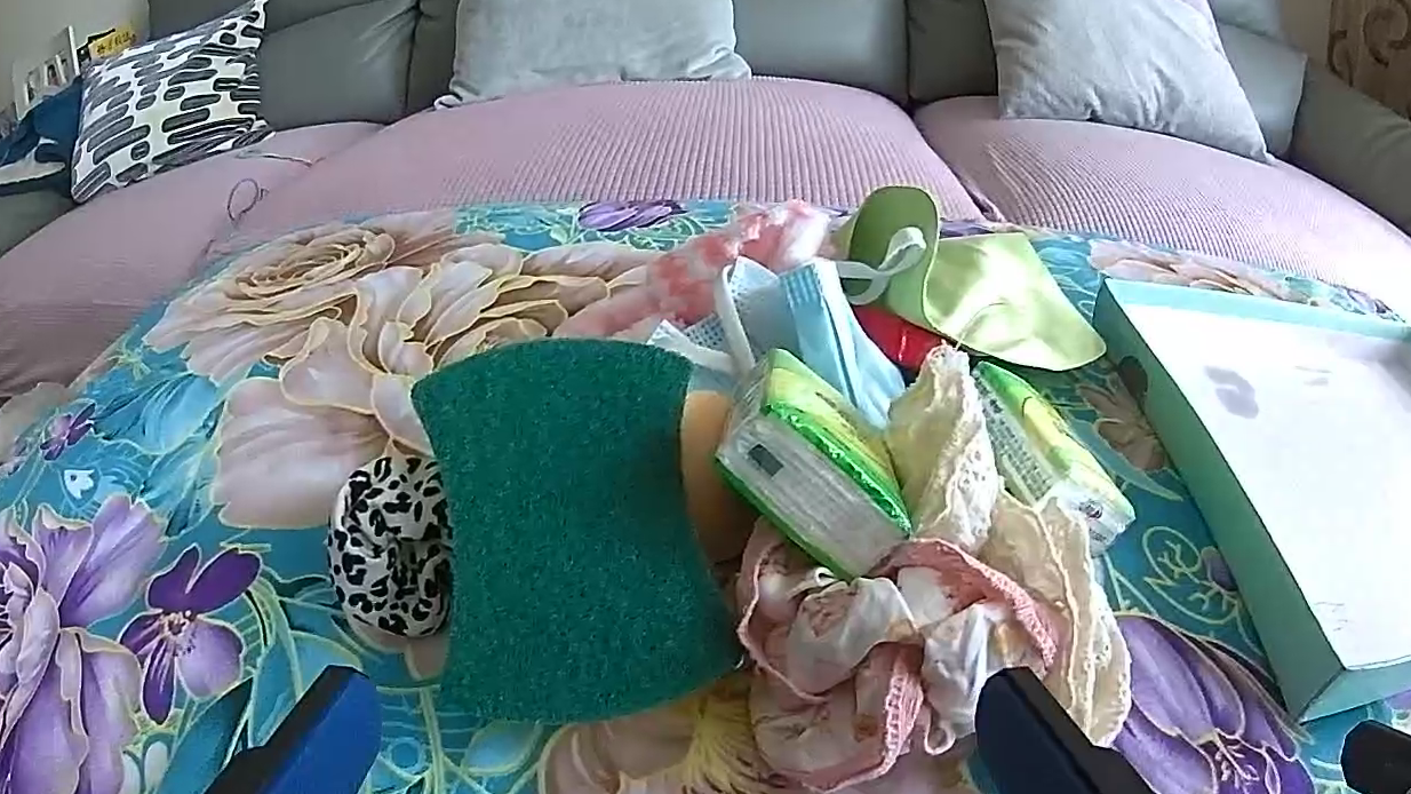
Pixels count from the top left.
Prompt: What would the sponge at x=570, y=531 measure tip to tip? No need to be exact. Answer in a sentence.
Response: I'd guess 10 centimetres.

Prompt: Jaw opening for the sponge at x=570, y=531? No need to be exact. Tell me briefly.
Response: 6 centimetres wide.

